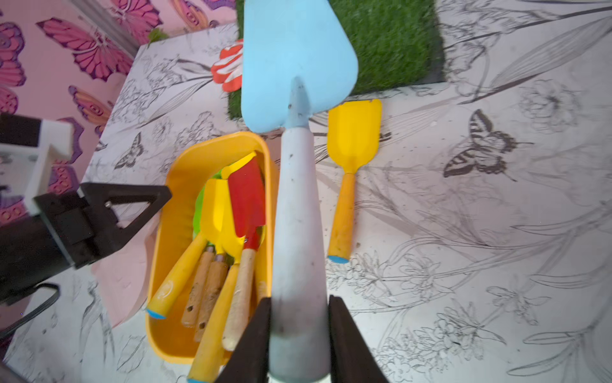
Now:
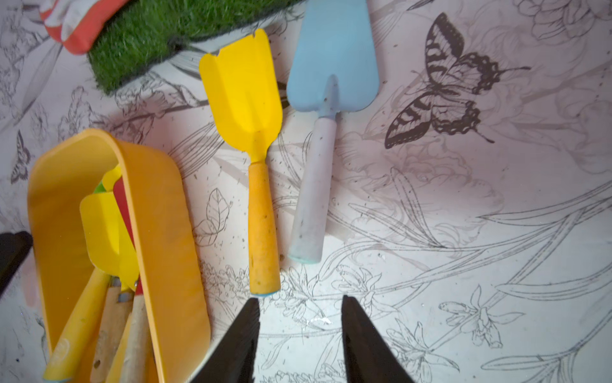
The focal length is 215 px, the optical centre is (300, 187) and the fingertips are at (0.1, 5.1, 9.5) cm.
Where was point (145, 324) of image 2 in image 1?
[251, 268]
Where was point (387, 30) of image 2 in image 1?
[444, 112]
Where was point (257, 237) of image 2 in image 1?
[342, 220]
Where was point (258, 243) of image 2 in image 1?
[343, 223]
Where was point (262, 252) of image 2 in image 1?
[345, 230]
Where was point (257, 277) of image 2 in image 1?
[338, 245]
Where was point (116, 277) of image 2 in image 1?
[211, 245]
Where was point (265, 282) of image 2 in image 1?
[344, 249]
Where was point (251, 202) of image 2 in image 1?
[341, 198]
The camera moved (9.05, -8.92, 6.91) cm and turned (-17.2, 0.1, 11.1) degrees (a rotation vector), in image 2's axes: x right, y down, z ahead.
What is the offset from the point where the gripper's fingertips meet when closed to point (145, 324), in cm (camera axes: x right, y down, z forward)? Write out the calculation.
Same point in image 1: (251, 268)
Lens distortion: small
With the camera's turn undone = (251, 268) rotated by (17.2, -0.1, -11.1) degrees = (263, 208)
Parallax in x = 263 - 145 = 118 px
Pixels from centre = 263 - 300 = -37 px
Depth = (focal length * move right - pixels from centre * move ahead) / parallax = (215 * 9.05 - (-37) * 6.91) / 118 = (1945.75 - (-255.67)) / 118 = 2201.42 / 118 = 18.7 cm
Right of the camera: about -13.6 cm
Down from the camera: about 11.1 cm
Offset = (right, down, depth) - fingertips = (-13.6, 11.1, 18.7) - (0.1, 5.1, 9.5) = (-13.7, 6.0, 9.2) cm
Between the fingers? no
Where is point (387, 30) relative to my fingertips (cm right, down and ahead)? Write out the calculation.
Same point in image 1: (444, 112)
Lens distortion: small
With the camera's turn undone = (444, 112) rotated by (17.2, -0.1, -11.1) degrees = (444, -6)
Parallax in x = 444 - 387 = 57 px
Pixels from centre = 444 - 300 = 144 px
Depth = (focal length * move right - pixels from centre * move ahead) / parallax = (215 * 9.05 - 144 * 6.91) / 57 = (1945.75 - 995.04) / 57 = 950.71 / 57 = 16.7 cm
Right of the camera: about 6.8 cm
Down from the camera: about -11.3 cm
Offset = (right, down, depth) - fingertips = (6.8, -11.3, 16.7) - (0.1, 5.1, 9.5) = (6.7, -16.4, 7.2) cm
Between the fingers? no
